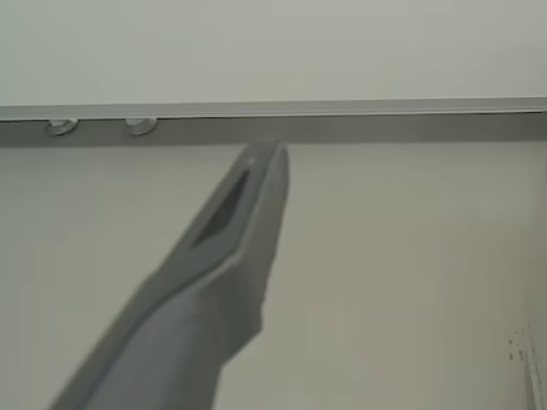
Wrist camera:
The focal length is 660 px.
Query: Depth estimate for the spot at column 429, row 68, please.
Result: 64.1 centimetres
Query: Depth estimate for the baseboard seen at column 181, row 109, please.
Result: 74.1 centimetres
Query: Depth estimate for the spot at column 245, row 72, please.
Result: 68.8 centimetres
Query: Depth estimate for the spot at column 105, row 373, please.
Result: 7.6 centimetres
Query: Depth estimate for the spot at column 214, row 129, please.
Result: 82.1 centimetres
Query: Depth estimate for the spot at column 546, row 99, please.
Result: 64.2 centimetres
